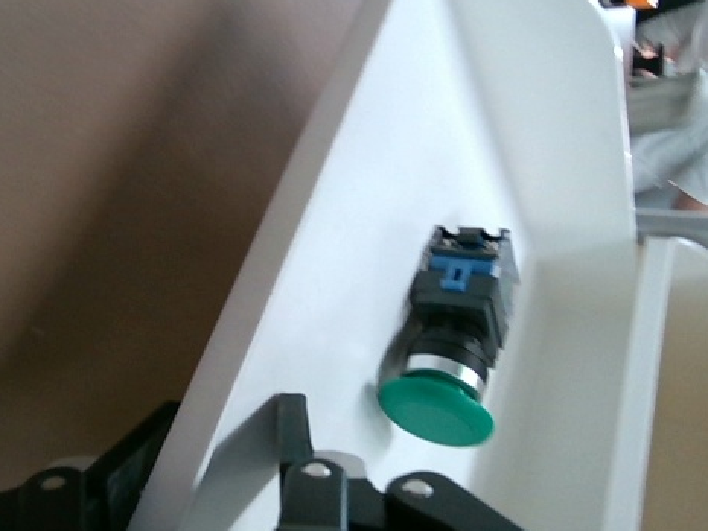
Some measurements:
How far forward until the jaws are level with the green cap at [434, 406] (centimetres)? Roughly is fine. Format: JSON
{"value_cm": 2}

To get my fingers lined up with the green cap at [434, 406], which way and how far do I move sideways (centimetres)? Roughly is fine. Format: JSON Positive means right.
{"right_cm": 6}

